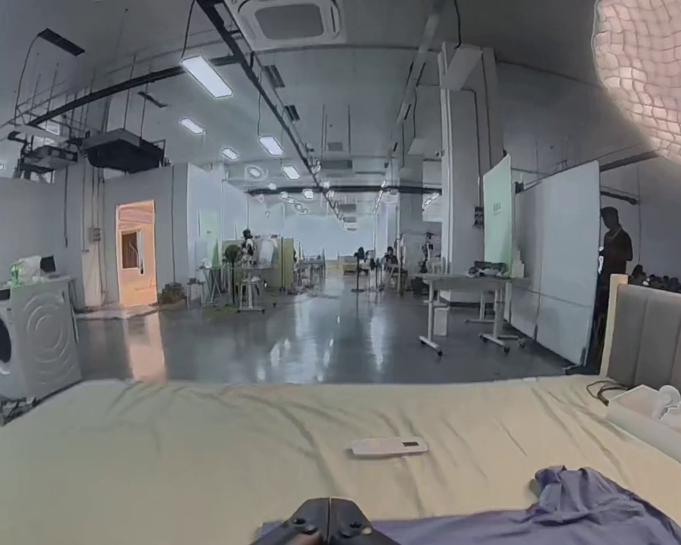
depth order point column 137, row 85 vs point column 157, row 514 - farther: point column 137, row 85
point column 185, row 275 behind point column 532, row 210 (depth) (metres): 3.00
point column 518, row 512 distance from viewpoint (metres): 0.42
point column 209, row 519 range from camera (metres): 0.42
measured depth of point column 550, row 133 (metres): 6.03
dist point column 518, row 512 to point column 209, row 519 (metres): 0.50
